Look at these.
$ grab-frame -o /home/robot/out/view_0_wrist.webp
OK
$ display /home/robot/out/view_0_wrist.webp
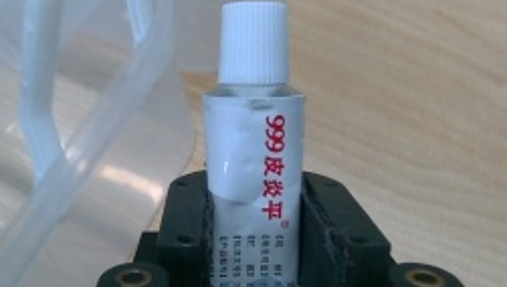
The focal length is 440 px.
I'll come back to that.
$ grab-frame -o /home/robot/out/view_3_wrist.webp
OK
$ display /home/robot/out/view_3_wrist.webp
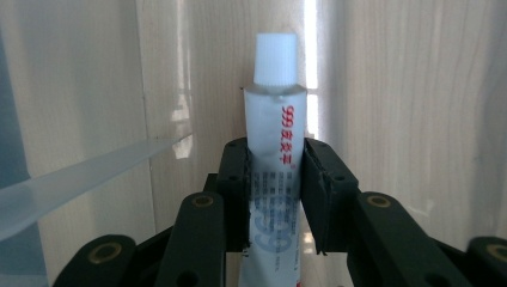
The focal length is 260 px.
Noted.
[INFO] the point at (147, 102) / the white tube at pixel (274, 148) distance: 0.070 m
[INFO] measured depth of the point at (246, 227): 0.081 m
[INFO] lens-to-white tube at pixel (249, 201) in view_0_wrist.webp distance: 0.089 m
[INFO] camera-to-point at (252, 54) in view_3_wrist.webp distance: 0.118 m
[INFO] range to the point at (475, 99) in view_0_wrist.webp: 0.250 m
